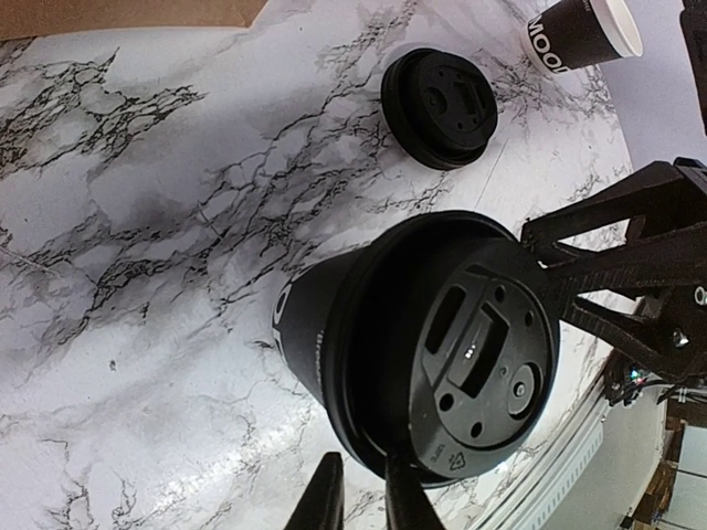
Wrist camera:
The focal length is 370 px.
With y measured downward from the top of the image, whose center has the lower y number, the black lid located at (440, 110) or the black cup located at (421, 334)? The black lid
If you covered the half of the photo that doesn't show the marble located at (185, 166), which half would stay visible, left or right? Left
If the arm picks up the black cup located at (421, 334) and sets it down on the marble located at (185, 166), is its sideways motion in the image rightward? No
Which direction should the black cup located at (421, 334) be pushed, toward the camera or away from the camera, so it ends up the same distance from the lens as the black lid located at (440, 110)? Away from the camera
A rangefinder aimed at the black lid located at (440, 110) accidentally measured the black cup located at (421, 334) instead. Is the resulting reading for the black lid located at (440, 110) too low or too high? Too low
